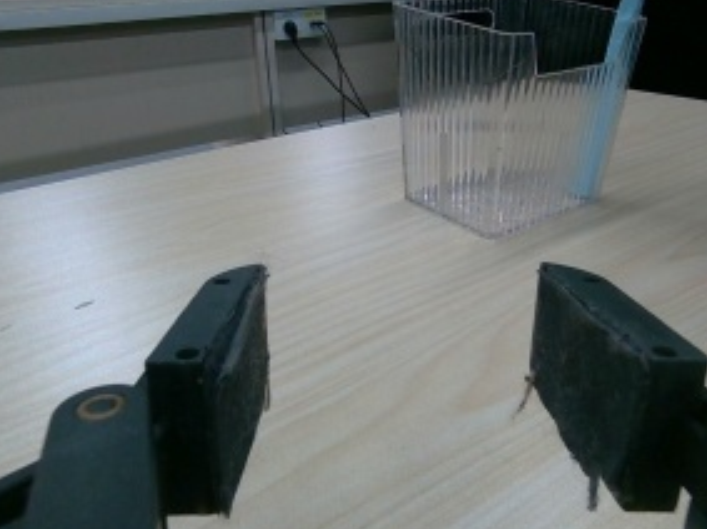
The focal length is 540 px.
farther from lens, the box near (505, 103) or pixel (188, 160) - pixel (188, 160)
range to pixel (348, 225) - 32 cm
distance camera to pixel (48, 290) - 26 cm
